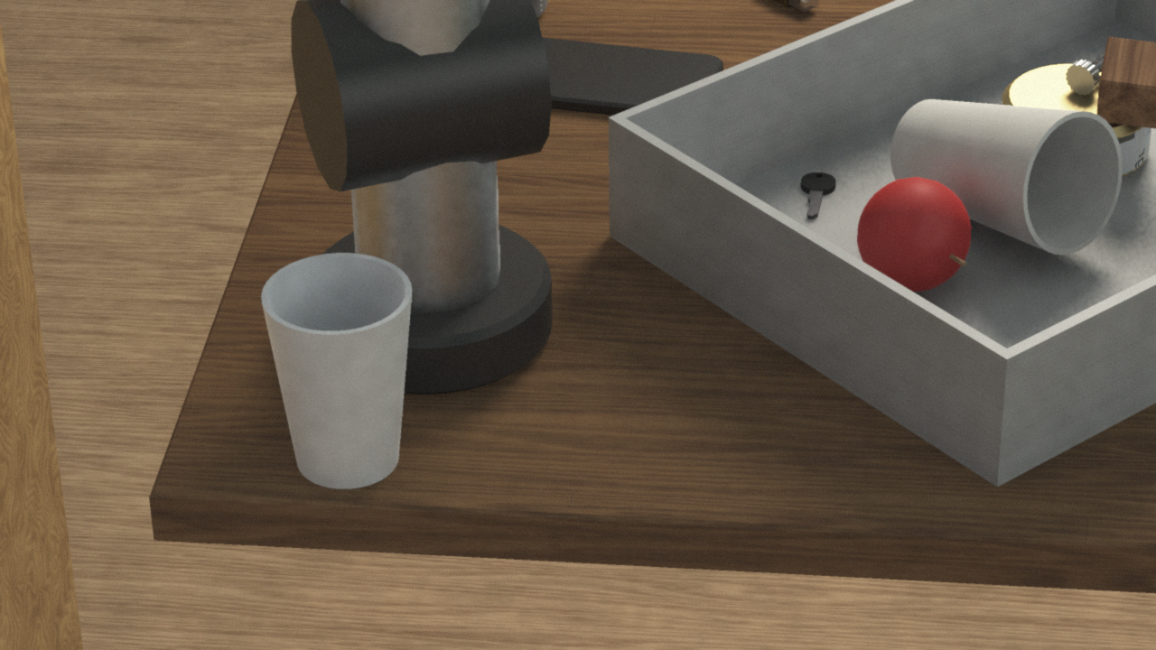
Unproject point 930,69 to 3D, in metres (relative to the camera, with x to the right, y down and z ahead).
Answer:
(0.206, -0.149, 1.794)

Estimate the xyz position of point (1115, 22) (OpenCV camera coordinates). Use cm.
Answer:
(33.0, -18.6, 188.4)

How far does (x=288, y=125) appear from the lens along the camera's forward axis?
179.7 centimetres

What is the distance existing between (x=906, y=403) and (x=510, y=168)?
0.33 meters

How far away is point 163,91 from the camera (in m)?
3.27

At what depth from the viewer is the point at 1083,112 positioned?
5.311ft

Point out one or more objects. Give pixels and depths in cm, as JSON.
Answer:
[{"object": "bolt", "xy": [1085, 75], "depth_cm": 172.9}, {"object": "cup", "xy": [1002, 163], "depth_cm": 161.7}]

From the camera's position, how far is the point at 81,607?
2539 millimetres

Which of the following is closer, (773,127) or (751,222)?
(751,222)

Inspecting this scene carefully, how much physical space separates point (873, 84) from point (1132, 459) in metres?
0.34

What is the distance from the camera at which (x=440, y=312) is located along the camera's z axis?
61.60 inches

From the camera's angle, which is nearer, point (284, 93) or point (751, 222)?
point (751, 222)

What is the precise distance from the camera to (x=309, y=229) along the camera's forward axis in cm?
170.0

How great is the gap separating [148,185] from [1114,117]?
5.182 feet

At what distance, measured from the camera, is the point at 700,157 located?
170.0 cm

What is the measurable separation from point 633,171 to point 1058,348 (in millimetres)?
282

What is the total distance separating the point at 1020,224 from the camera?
1.61 metres

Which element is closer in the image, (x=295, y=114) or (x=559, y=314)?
(x=559, y=314)
